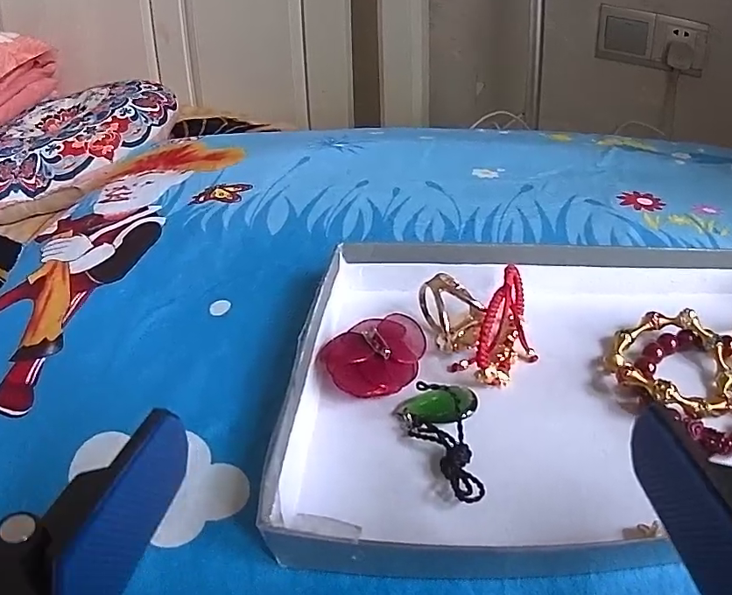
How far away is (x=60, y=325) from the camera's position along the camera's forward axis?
0.981 feet

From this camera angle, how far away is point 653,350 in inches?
9.31

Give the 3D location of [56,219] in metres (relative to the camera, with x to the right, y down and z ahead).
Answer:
(-0.269, -0.063, 0.409)

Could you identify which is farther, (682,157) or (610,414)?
(682,157)

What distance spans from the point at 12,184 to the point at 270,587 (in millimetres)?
631

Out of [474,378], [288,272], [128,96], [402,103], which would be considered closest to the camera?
[474,378]

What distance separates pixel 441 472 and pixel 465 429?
0.025 metres

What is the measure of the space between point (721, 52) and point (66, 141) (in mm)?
951

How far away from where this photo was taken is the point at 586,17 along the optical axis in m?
0.683

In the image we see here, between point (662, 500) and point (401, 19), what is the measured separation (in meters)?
0.771

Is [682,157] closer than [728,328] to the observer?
No

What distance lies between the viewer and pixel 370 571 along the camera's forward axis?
0.567 ft

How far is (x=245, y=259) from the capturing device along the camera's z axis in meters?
0.341

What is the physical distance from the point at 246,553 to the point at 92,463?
0.089 metres

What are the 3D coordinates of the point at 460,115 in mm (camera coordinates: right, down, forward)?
(153, -299, 846)

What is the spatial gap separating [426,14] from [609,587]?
0.790 metres

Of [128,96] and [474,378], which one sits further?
[128,96]

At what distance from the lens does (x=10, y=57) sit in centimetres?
85.9

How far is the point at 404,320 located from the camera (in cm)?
25.3

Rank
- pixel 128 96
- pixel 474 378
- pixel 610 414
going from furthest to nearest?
1. pixel 128 96
2. pixel 474 378
3. pixel 610 414

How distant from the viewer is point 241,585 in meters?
0.176

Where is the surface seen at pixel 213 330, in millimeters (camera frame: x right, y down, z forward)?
(-84, 19, 291)

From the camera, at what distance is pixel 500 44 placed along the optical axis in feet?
2.472
